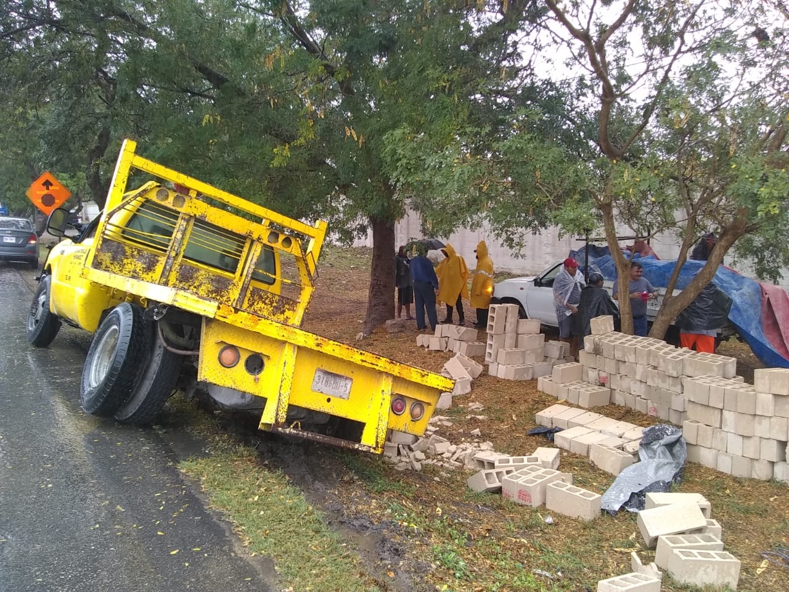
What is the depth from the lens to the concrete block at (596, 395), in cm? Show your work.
Edge pixels: (578, 397), (610, 397)
Real size across the view ~ 39.0 cm
Size in pixels = 610 - 578 = 32 px
Focal length ~ 620 px
Distance from the camera = focal length * real size / size in pixels = 620 * 39.0 / 32 = 755.6 cm
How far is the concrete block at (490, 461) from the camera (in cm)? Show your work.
Edge pixels: (472, 457), (508, 456)
Real size across the view ~ 33.5 cm
Size in pixels = sqrt((508 - 472)**2 + (457 - 456)**2) = 36 px
Distance from the camera = focal length * real size / size in pixels = 620 * 33.5 / 36 = 576.9 cm
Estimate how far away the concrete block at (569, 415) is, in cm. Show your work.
Edge pixels: (554, 426), (580, 408)
Real size across the view ~ 36.1 cm
Size in pixels = sqrt((580 - 554)**2 + (426 - 408)**2) = 32 px
Distance from the camera = focal length * real size / size in pixels = 620 * 36.1 / 32 = 699.4 cm
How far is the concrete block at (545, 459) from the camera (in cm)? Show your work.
Edge pixels: (532, 454), (560, 454)
Real size across the view ~ 25.3 cm
Size in pixels = 560 - 532 = 28 px
Distance from the camera = focal length * real size / size in pixels = 620 * 25.3 / 28 = 560.2 cm
